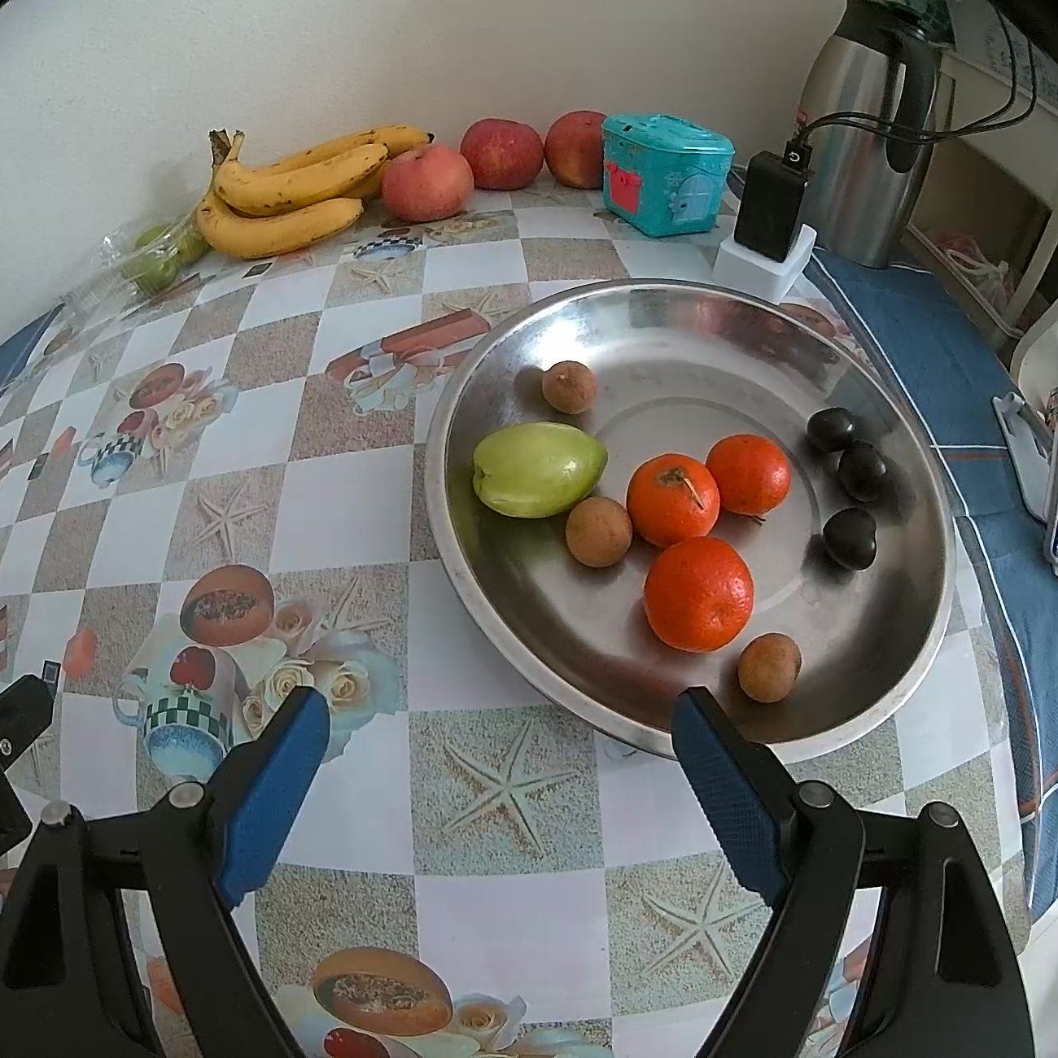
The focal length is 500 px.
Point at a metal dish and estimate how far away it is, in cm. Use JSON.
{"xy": [898, 651], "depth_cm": 14.5}
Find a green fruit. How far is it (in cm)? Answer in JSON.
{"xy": [540, 468], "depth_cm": 18.2}
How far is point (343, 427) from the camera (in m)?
0.24
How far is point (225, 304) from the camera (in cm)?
30.8
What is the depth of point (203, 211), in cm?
31.3
